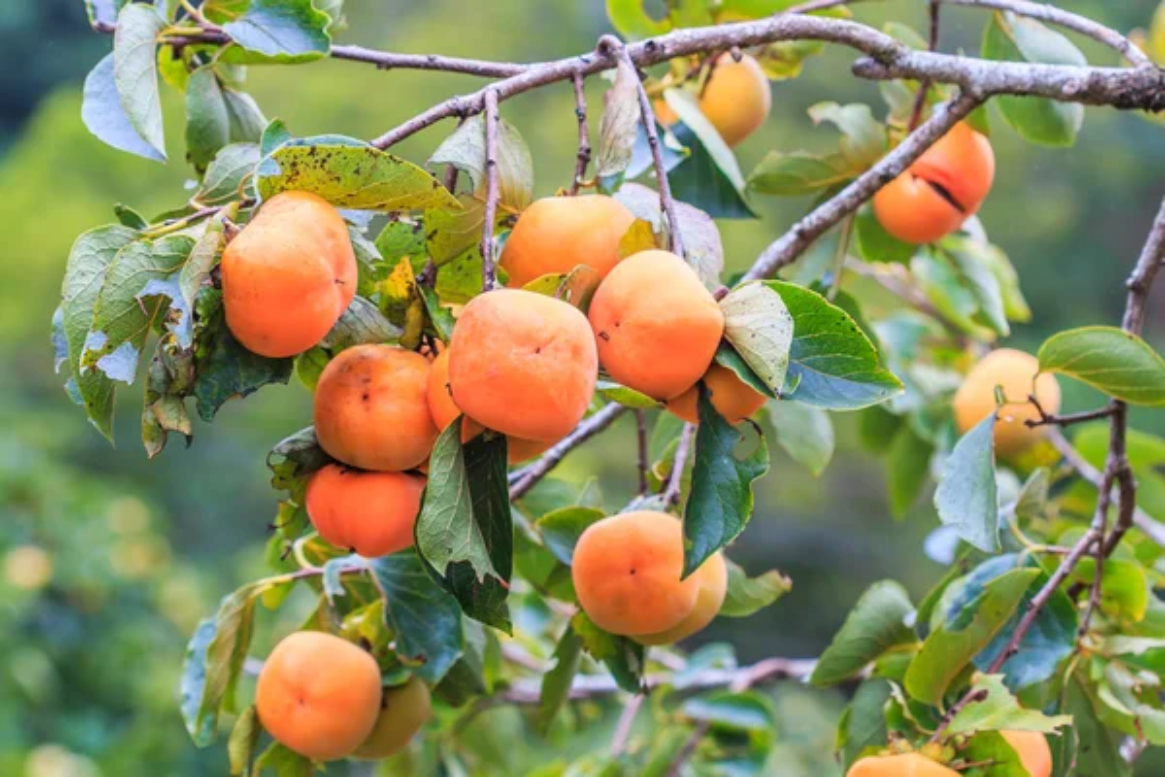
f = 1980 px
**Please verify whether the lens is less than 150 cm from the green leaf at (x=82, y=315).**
Yes

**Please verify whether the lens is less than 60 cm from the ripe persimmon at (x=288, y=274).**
No

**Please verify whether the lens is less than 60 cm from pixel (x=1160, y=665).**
No

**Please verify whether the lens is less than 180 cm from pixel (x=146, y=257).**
Yes

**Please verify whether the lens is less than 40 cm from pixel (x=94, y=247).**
No

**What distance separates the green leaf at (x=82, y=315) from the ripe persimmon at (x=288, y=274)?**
10.8 cm

